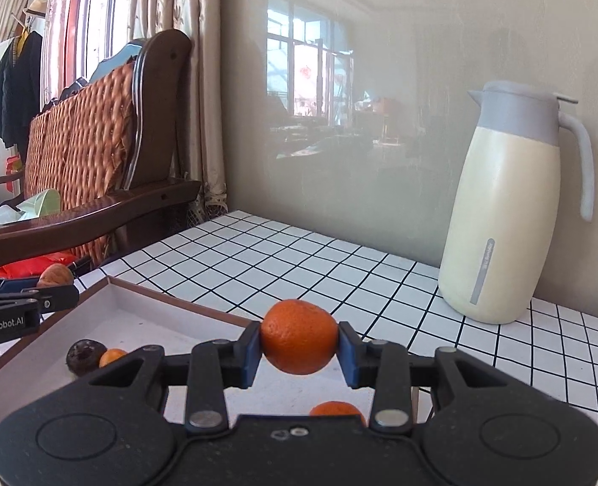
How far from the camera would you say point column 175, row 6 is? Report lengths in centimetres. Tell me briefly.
53.1cm.
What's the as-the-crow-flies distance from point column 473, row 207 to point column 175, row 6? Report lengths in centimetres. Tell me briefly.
Best guess: 71.8cm.
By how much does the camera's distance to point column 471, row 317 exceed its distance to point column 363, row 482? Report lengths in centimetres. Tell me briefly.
About 28.5cm further away.
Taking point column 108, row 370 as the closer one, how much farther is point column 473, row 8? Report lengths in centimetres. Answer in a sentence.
It's 23.7cm deeper.
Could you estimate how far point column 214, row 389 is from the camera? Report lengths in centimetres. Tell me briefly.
6.8cm from the camera.
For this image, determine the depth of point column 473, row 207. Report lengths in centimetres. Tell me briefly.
Looks like 30.2cm.
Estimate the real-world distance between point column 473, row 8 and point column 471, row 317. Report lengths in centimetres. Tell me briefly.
42.6cm
